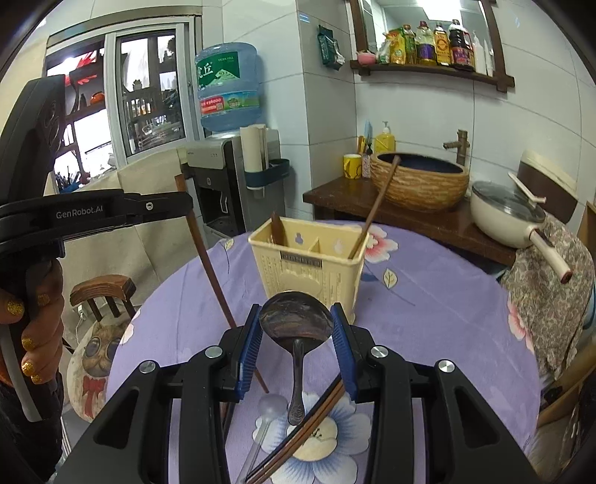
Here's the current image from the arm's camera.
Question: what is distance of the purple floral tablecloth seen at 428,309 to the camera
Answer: 34.3 cm

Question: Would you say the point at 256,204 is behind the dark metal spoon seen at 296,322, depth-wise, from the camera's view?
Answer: yes

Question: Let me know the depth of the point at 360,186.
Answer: 91.2 cm

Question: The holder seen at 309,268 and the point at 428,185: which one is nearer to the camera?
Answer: the holder seen at 309,268

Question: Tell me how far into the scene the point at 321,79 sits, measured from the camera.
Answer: 73.3 cm

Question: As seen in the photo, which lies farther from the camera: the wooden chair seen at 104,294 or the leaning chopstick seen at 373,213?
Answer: the wooden chair

